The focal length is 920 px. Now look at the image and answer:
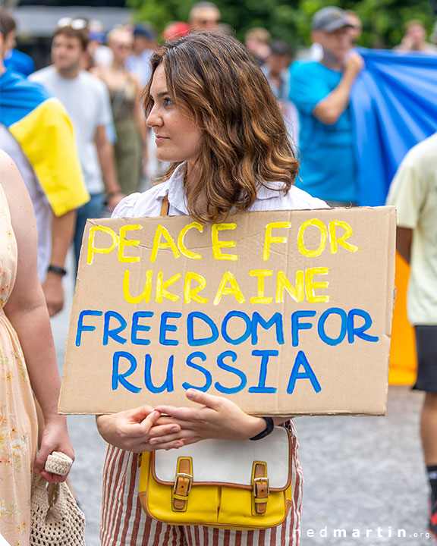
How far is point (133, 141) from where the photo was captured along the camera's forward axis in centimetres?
966

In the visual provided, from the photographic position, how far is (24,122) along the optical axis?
137 inches

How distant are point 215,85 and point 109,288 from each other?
20.3 inches

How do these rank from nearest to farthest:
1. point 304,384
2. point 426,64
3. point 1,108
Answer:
point 304,384 < point 1,108 < point 426,64

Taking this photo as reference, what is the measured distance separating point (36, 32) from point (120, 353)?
3403cm

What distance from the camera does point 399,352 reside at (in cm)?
550

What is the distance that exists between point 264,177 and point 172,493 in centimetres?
75

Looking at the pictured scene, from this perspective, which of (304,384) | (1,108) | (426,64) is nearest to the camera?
(304,384)

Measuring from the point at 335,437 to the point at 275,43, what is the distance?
7111 millimetres

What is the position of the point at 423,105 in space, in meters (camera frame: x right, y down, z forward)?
(1.21, -0.99, 5.39)

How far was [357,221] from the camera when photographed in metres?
2.04

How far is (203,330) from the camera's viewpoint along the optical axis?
78.9 inches

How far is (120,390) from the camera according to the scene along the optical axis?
78.4 inches

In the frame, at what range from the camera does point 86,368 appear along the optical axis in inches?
79.5

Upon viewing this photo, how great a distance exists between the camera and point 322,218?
204 centimetres

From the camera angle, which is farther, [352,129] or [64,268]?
[352,129]

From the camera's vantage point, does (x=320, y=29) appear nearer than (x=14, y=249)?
No

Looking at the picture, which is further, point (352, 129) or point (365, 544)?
point (352, 129)

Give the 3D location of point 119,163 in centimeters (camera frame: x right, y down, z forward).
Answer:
(-104, -115, 964)

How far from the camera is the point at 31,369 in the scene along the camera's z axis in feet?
7.41

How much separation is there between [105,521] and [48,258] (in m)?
1.88

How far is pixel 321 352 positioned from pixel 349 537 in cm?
192

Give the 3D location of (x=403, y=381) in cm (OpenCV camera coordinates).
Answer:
(111, 65, 549)
